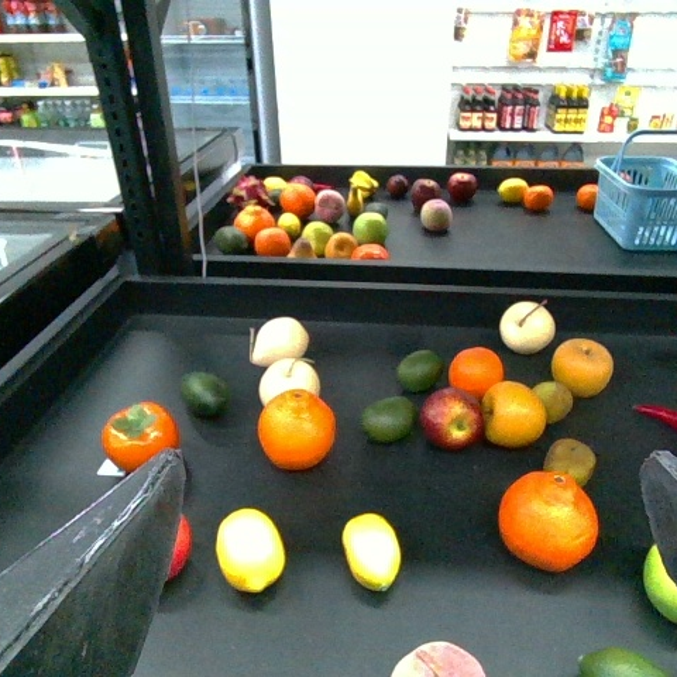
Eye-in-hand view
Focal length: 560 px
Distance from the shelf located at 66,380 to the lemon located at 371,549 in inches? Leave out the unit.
22.5
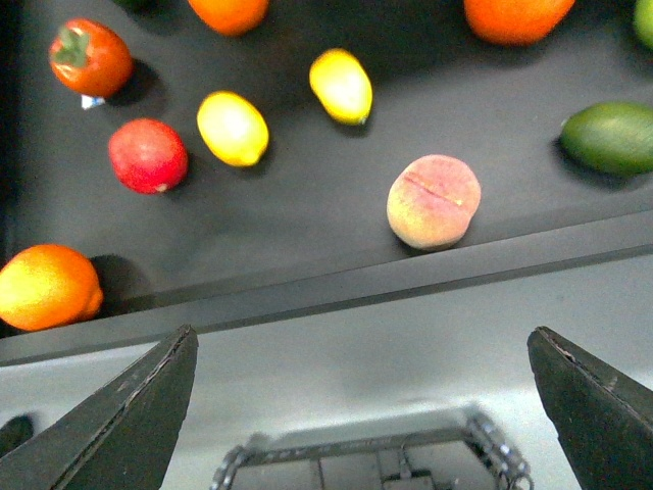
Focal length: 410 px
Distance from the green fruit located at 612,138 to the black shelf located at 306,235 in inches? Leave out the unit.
11.2
